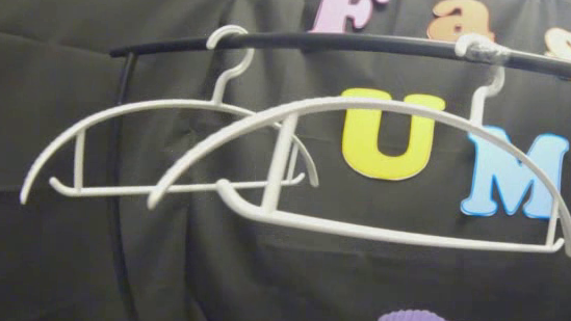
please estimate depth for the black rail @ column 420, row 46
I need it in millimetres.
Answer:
approx. 257 millimetres
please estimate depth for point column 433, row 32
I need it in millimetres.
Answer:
approx. 967 millimetres
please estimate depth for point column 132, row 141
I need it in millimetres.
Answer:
approx. 947 millimetres
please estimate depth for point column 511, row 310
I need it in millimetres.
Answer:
approx. 669 millimetres
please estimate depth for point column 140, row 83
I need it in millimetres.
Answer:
approx. 952 millimetres
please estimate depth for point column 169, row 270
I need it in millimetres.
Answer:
approx. 994 millimetres
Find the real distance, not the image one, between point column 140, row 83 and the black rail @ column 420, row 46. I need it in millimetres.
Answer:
approx. 919 millimetres
